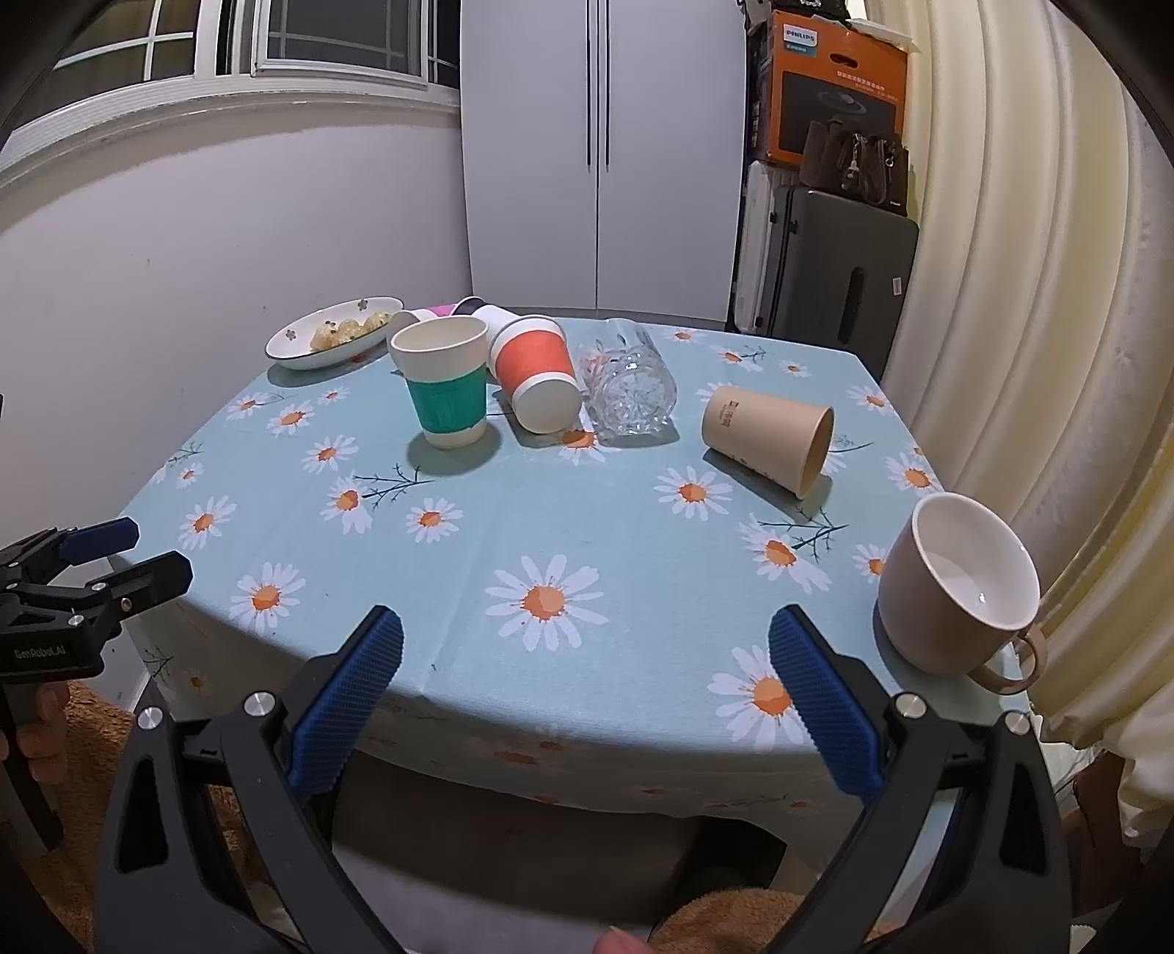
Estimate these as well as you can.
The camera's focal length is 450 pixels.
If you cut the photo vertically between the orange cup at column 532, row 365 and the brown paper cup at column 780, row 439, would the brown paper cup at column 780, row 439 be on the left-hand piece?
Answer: no
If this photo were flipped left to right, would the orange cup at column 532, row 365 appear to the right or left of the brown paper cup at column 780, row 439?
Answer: right
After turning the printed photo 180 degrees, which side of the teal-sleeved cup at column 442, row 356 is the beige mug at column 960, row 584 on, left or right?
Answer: left
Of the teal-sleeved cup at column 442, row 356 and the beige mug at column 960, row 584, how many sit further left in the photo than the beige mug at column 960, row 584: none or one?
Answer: one
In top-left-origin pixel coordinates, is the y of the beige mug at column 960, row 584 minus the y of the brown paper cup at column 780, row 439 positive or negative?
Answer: positive
